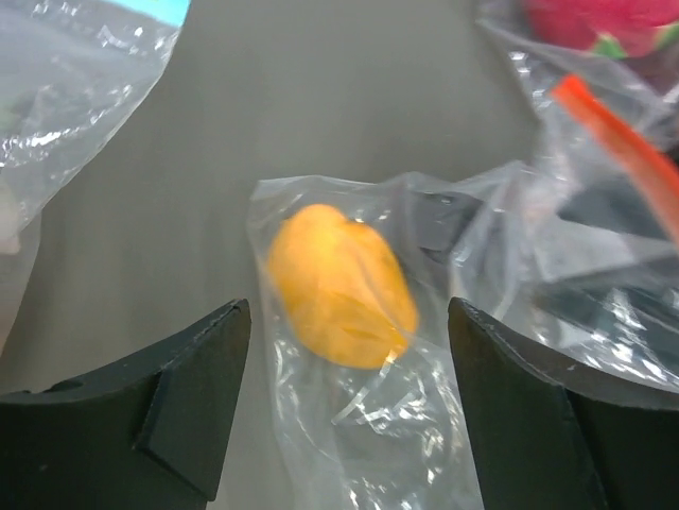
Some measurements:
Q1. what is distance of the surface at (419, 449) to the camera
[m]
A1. 0.243 meters or so.

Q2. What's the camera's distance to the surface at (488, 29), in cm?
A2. Its depth is about 31.0 centimeters.

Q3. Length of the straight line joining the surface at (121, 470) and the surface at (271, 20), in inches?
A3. About 11.4 inches.

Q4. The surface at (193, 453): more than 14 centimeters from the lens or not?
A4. No

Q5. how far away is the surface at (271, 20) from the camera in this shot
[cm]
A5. That's 28.1 centimeters.

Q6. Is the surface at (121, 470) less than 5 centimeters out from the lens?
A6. No

